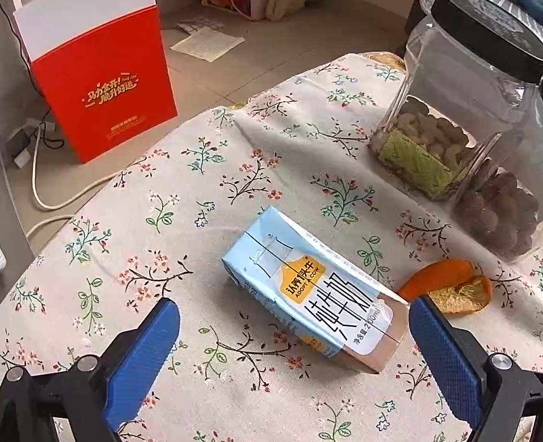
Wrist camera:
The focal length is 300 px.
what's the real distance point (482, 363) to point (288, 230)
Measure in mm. Approx. 136 millimetres
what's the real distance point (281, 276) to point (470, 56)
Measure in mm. Approx. 177 millimetres
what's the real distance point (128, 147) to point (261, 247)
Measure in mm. Approx. 549 millimetres
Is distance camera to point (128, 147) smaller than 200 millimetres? No
